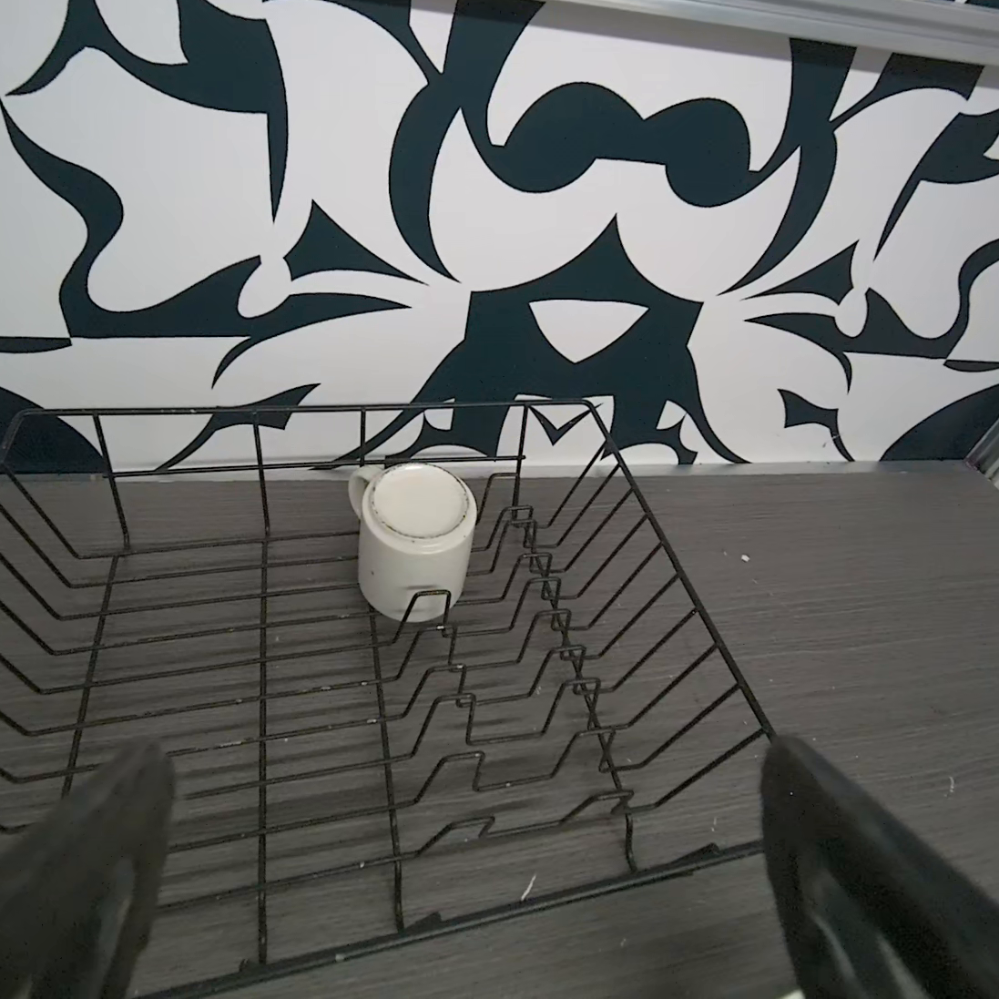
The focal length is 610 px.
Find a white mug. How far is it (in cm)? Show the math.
Pixel: (417, 537)
Opposite edges: (408, 463), (424, 622)
Size in the image = sqrt((424 - 408)^2 + (622 - 463)^2) = 160 px
Physical size: about 11.4 cm
Distance from the camera = focal length * physical size / size in the image = 610 * 11.4 / 160 = 43.5 cm
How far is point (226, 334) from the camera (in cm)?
52.9
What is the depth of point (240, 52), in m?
0.407
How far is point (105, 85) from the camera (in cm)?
40.4
